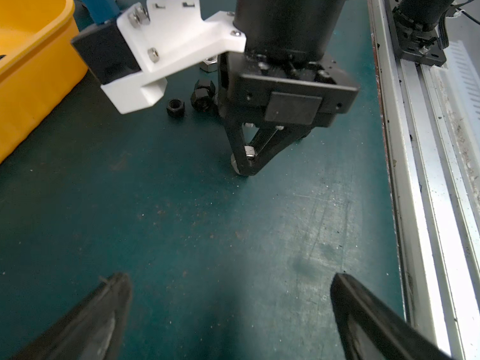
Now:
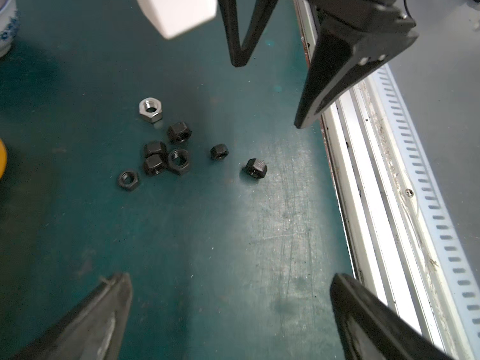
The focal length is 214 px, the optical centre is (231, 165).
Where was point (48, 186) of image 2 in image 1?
hidden
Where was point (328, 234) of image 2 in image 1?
[372, 214]
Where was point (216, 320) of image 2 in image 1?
[225, 252]
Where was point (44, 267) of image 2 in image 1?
[88, 154]
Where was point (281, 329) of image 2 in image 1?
[296, 290]
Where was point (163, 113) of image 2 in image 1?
[219, 67]
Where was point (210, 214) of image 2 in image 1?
hidden
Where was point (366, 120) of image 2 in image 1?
[439, 118]
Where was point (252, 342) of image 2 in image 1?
[258, 288]
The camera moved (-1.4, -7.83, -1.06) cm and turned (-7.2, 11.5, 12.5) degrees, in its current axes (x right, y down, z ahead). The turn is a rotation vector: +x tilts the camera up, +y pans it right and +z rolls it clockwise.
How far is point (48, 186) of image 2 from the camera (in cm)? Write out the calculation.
Match in image 1: hidden, so can't triangulate
Estimated depth ≈ 19.9 cm
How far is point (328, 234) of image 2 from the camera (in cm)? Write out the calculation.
Match in image 1: (372, 214)
Lens distortion: small
Corrected for the turn = (372, 214) rotated by (7.2, -11.5, -12.5) degrees = (319, 159)
Parallax in y = 159 - 234 = -75 px
Pixels from centre = 159 - 165 = -6 px
Depth = (focal length * move down - pixels from centre * move ahead) / parallax = (214 * (-7.83) - (-6) * (-1.06)) / (-75) = (-1675.62 - 6.36) / (-75) = -1681.98 / (-75) = 22.4 cm
